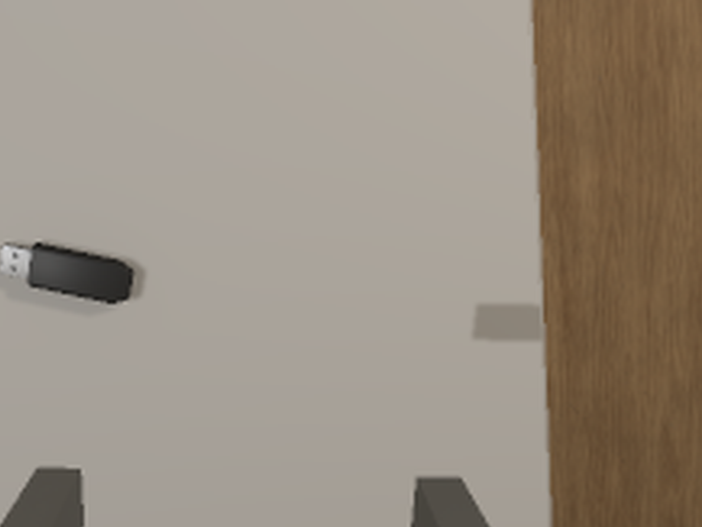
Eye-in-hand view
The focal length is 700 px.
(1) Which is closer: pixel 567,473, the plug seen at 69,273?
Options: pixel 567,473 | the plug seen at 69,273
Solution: the plug seen at 69,273
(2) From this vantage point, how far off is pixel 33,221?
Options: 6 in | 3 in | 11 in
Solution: 11 in
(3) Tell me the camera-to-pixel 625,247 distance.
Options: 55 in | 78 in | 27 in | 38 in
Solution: 38 in
